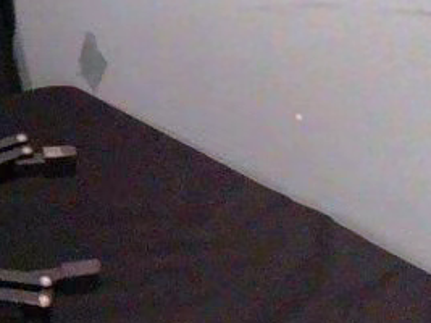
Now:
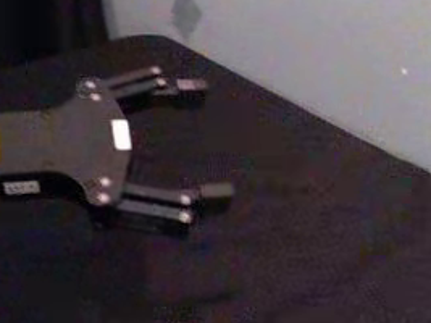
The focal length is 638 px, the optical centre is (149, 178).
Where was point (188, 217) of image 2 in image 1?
[47, 300]
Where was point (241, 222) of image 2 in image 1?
[139, 283]
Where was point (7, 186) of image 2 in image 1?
out of view
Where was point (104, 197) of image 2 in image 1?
out of view
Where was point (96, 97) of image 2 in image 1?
out of view
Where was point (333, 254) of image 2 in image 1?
[233, 314]
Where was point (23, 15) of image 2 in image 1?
out of view
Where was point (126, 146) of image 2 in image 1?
out of view
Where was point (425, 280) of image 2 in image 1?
out of view
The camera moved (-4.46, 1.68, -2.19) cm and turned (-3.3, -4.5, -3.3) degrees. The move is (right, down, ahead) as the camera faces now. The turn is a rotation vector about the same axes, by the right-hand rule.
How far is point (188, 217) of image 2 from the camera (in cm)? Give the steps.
Same point in image 1: (47, 300)
Lens distortion: small
Without the rotation = (47, 300) rotated by (3.3, 4.5, 3.3) degrees = (93, 257)
Parallax in x = 93 - 188 = -95 px
Pixels from centre = 93 - 149 = -56 px
Depth = (focal length * move right - pixels from centre * move ahead) / parallax = (638 * (-4.46) - (-56) * (-2.19)) / (-95) = (-2845.48 - 122.64) / (-95) = -2968.12 / (-95) = 31.2 cm
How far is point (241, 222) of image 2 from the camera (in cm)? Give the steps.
Same point in image 1: (139, 283)
Lens distortion: small
Without the rotation = (139, 283) rotated by (3.3, 4.5, 3.3) degrees = (184, 246)
Parallax in x = 184 - 241 = -57 px
Pixels from centre = 184 - 149 = 35 px
Depth = (focal length * move right - pixels from centre * move ahead) / parallax = (638 * (-4.46) - 35 * (-2.19)) / (-57) = (-2845.48 - (-76.65)) / (-57) = -2768.83 / (-57) = 48.6 cm
